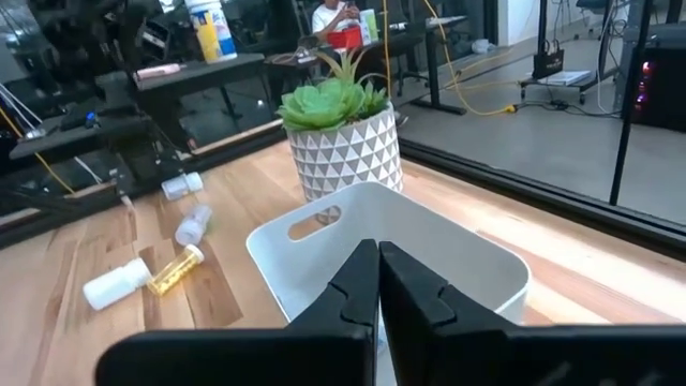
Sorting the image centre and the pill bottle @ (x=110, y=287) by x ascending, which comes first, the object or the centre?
the object
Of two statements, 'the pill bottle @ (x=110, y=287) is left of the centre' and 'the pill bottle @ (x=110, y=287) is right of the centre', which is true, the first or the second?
the first
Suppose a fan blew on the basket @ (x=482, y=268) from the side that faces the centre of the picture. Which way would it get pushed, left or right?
right
